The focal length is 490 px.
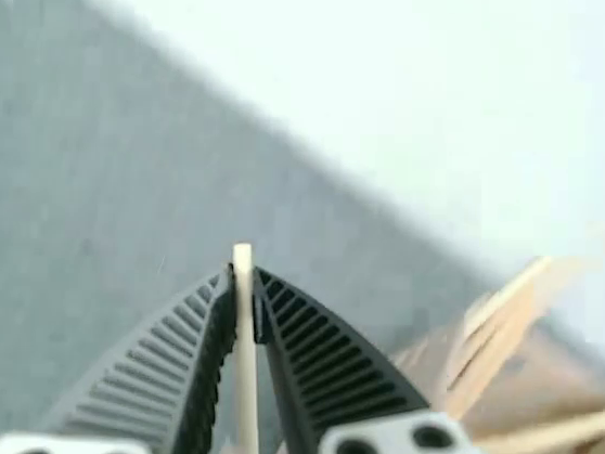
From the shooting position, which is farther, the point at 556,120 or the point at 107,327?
the point at 556,120

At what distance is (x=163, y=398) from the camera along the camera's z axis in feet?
0.277

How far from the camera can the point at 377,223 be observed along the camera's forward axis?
16.95 inches

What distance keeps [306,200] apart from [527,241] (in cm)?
20.6

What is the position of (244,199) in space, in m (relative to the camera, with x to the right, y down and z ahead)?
(-0.045, -0.021, 0.380)

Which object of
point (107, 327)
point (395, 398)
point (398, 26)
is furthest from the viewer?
point (398, 26)

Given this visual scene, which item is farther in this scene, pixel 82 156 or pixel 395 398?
pixel 82 156

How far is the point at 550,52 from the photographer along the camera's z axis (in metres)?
0.345

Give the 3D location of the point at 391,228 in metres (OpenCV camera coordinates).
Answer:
(0.079, 0.001, 0.435)

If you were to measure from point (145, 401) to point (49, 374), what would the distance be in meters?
0.217

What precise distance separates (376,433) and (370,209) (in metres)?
0.367

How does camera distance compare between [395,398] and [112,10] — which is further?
[112,10]

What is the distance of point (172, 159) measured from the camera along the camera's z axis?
37.2 cm

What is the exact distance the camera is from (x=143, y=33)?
0.429 m

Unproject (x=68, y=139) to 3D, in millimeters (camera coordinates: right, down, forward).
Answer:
(-166, -62, 344)

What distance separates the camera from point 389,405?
8.6 centimetres

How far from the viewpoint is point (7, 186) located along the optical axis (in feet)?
1.001

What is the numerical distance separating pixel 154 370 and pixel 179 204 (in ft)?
0.896

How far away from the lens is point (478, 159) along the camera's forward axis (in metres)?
0.416

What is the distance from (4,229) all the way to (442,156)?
335 millimetres

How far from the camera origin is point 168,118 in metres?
0.393

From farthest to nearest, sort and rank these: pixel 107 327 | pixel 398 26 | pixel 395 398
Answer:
pixel 398 26 > pixel 107 327 > pixel 395 398

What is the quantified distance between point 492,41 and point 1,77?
352 millimetres
